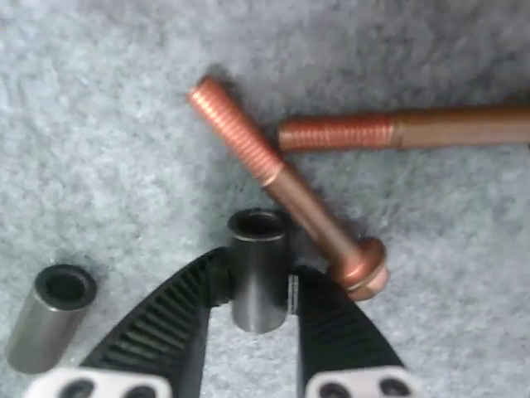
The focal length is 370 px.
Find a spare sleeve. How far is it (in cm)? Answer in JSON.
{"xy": [51, 315], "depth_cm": 10.7}
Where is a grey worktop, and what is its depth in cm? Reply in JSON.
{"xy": [99, 124], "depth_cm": 9.9}
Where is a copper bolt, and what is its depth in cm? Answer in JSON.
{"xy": [286, 186], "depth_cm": 9.8}
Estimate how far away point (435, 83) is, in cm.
9.5
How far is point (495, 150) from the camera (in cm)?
10.3
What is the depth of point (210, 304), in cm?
10.7
